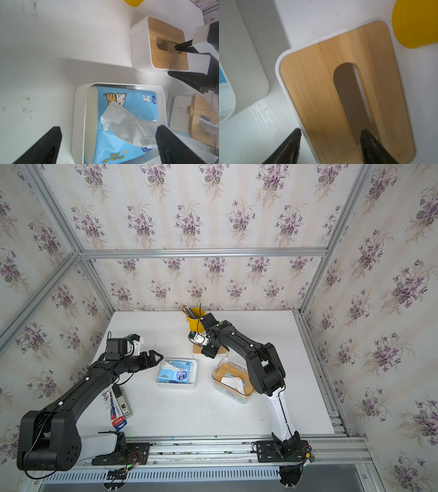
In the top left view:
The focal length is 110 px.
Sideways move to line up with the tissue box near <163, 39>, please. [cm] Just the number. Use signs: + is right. 13.4
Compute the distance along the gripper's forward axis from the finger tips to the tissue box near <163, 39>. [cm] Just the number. 21.2
